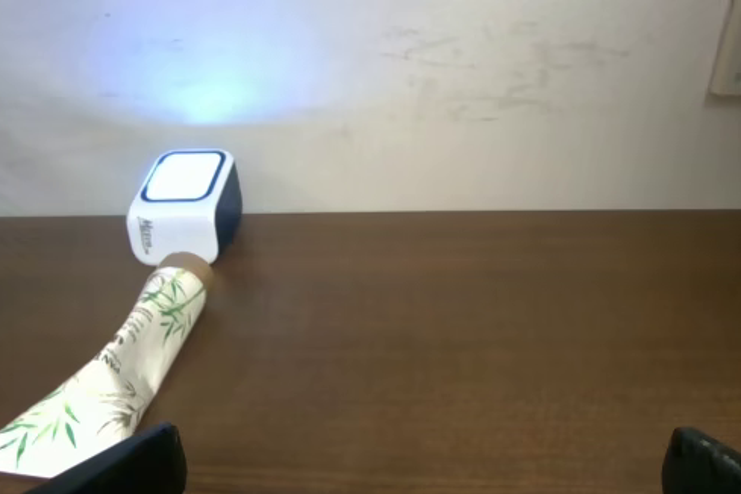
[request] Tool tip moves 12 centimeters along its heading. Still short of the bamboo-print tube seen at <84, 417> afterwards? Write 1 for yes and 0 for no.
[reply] 1
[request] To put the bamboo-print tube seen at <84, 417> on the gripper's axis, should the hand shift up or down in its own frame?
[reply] Down.
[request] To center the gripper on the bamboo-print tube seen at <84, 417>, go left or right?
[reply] Left.
